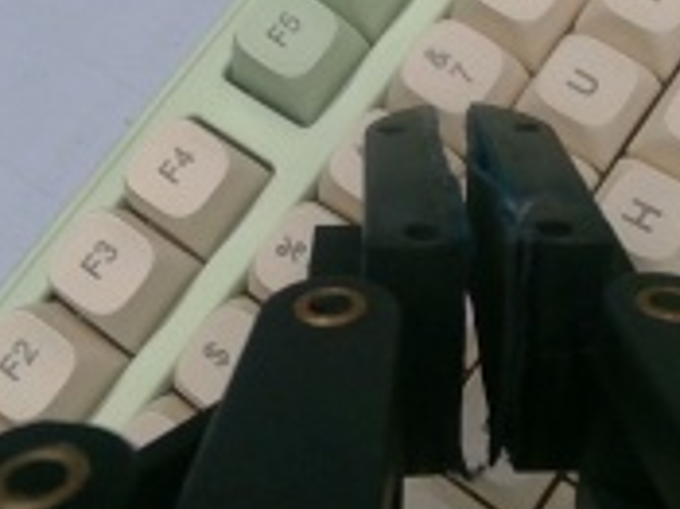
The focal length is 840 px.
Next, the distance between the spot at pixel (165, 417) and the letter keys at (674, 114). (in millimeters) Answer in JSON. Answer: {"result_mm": 88}
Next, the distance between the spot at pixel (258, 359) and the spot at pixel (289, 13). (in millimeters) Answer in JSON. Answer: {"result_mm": 83}
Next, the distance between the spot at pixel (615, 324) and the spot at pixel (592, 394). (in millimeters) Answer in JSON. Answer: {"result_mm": 12}
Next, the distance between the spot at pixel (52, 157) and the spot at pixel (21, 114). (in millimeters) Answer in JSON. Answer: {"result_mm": 16}
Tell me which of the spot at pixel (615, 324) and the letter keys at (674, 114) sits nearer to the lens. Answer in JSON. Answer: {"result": "spot at pixel (615, 324)"}
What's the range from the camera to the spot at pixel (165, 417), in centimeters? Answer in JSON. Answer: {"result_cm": 12.5}
